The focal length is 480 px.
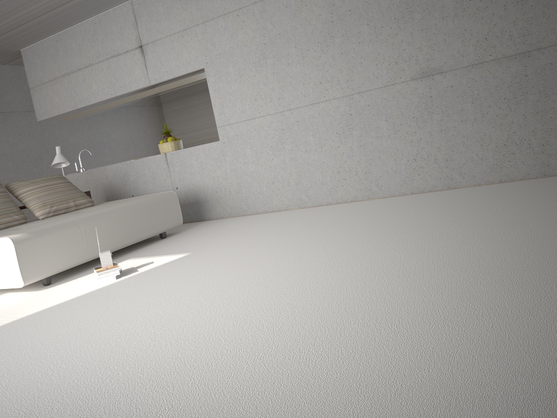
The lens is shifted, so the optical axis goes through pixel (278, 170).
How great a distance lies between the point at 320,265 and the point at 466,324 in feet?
4.43

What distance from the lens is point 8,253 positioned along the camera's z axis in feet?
13.2

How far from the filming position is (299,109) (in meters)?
5.63

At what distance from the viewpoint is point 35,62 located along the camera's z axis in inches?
301

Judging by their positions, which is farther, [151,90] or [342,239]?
[151,90]

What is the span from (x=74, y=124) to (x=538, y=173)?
822 centimetres

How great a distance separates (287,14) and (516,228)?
358cm

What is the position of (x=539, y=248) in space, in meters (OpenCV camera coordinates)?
(1.39, 0.41, 2.56)

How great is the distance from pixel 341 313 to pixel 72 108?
253 inches

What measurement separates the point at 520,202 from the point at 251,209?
3298 millimetres

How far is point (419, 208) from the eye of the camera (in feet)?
14.2

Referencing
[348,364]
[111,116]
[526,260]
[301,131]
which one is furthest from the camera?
[111,116]

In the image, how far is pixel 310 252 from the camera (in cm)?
353

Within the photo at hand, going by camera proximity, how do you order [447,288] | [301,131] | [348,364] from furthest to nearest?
[301,131] → [447,288] → [348,364]

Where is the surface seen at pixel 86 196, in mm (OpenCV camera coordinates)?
(-2465, 329, 6165)

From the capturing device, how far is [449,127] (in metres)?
4.88

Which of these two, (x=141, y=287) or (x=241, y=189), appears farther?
(x=241, y=189)

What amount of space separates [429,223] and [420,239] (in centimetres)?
44

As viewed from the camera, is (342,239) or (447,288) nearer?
(447,288)

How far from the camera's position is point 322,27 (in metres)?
5.35

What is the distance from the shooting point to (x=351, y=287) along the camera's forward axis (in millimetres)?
2562

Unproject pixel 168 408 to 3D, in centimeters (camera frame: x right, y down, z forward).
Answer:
(-39, 84, 169)

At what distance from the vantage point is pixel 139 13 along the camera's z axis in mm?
6520
